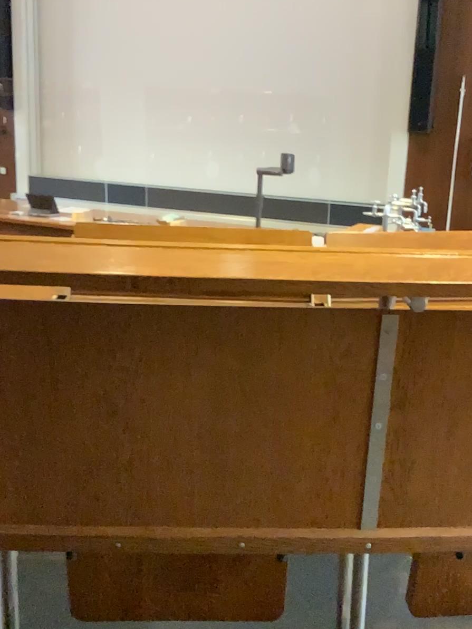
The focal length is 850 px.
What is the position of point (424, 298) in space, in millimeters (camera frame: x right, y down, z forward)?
(272, -24, 1214)

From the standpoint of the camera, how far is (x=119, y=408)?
1.38 metres

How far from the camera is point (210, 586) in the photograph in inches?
63.9

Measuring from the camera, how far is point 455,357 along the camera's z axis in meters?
1.37

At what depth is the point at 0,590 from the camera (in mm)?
1677

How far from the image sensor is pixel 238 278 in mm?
1179

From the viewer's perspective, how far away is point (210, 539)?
1.46 m

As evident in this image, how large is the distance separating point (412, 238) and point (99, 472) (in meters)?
0.64

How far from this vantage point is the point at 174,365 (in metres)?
1.36

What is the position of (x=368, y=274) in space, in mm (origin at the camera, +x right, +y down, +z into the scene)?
(189, -57, 1196)

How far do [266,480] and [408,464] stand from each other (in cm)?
24

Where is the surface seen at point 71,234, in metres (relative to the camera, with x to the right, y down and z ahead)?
(-0.23, -0.11, 1.21)

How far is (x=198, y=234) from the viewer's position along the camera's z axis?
1267mm

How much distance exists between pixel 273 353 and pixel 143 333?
210mm

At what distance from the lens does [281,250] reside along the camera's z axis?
1.23m
